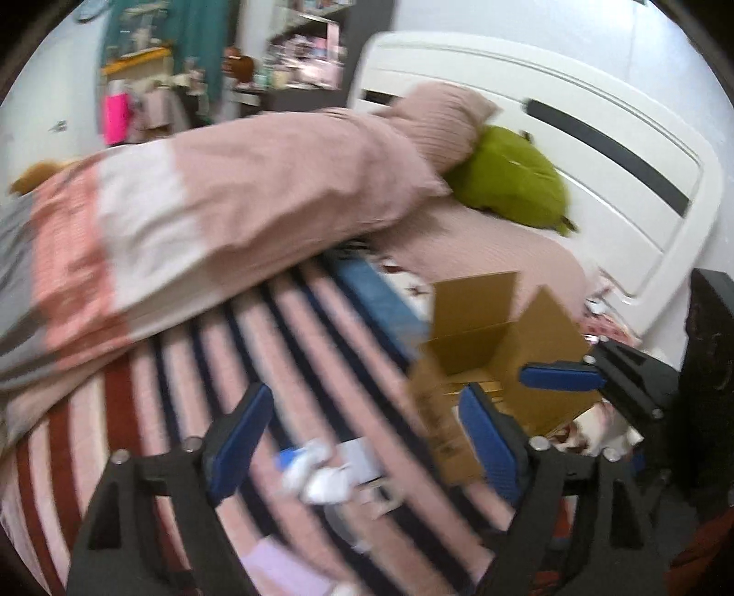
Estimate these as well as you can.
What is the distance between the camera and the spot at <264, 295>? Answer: about 46.7 centimeters
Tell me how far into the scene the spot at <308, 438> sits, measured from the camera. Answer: about 31.1 centimeters
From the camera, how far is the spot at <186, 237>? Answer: about 34.0 centimeters
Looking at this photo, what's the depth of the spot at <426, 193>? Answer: about 45.2 centimeters
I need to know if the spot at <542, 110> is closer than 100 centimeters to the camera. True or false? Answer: true
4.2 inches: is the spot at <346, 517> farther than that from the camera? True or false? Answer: true
